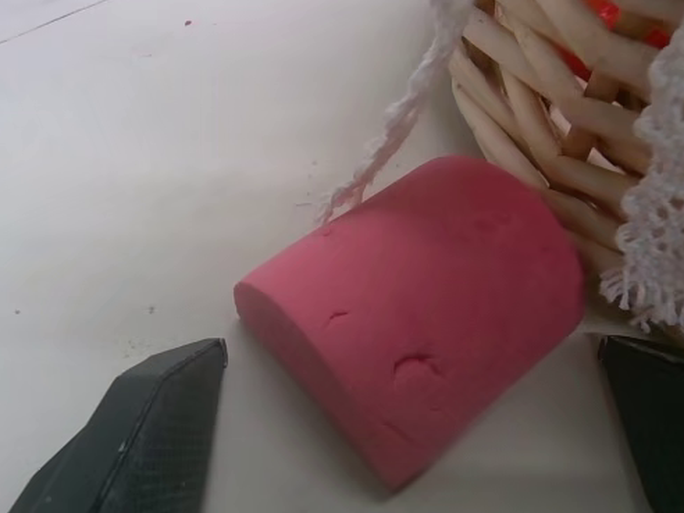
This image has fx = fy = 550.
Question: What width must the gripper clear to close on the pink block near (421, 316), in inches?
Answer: 2.0 inches

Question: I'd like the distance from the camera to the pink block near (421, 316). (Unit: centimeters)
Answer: 8.2 centimeters

